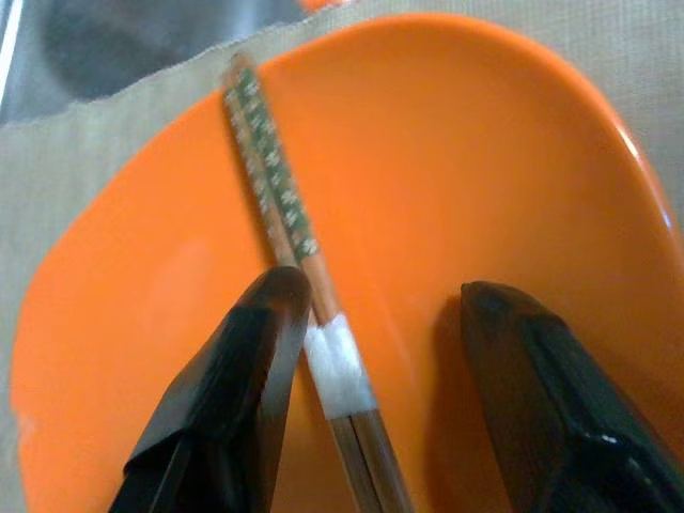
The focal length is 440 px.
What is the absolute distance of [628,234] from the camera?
0.08 m

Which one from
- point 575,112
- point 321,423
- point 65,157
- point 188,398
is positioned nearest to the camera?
point 188,398

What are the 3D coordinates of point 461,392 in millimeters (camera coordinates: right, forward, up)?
(26, 96, -30)

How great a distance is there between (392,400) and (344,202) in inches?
2.14

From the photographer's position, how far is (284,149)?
0.13 meters

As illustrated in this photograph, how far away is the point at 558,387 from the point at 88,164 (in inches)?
8.00

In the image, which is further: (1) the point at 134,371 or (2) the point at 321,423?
(1) the point at 134,371

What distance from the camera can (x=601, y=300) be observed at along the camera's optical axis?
0.271 feet

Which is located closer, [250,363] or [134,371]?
[250,363]

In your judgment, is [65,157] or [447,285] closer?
[447,285]

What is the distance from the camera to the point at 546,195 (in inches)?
3.52

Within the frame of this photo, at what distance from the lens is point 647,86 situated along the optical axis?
3.37 inches

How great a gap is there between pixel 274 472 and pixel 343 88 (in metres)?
0.09

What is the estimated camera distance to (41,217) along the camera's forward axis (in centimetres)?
20.5

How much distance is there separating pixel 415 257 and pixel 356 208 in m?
0.02

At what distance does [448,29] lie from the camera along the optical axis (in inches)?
3.78

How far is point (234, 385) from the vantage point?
0.06m

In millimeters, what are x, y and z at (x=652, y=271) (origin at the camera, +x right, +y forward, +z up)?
(55, 76, -2)

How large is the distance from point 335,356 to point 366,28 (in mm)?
82

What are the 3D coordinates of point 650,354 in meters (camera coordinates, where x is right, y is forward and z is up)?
(0.054, 0.076, -0.017)

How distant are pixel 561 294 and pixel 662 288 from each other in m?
0.02

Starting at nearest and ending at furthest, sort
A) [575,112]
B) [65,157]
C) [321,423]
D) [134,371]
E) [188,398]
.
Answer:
[188,398] → [575,112] → [321,423] → [134,371] → [65,157]

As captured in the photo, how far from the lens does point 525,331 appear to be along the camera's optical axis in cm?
7.1
